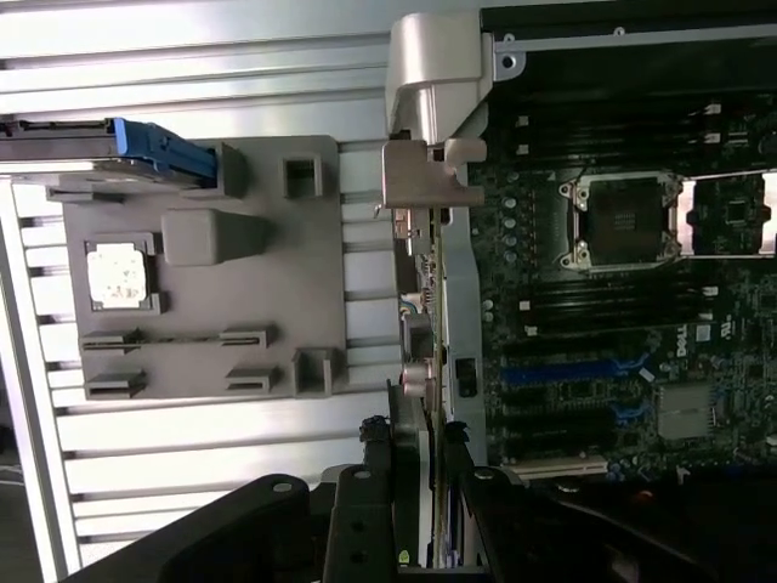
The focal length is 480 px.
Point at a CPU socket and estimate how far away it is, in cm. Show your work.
Position in the image: (622, 213)
Edges: (570, 223), (676, 221)
Size in pixels = √((676 − 570)² + (223 − 221)²) = 106 px
Real size ≈ 8.4 cm
Depth = focal length × real size ÷ size in pixels = 480 × 8.4 ÷ 106 = 38.0 cm
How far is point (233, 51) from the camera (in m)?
0.366
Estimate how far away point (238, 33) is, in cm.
36.4
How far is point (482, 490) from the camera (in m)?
0.102
